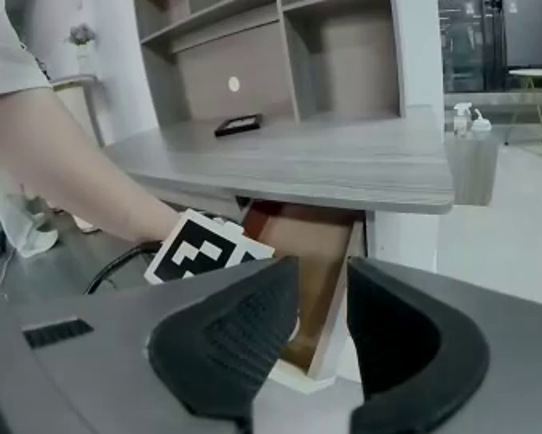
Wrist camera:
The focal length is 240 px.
Compute the depth of the drawer at pixel x=307, y=284 in camera coordinates.
Answer: 360 mm.
What's the distance to the spot at x=213, y=159 from the camera position?
Answer: 427 mm.
How much more distant from the viewpoint is the spot at x=504, y=31 than the spot at x=294, y=356?
Answer: 1162 mm.
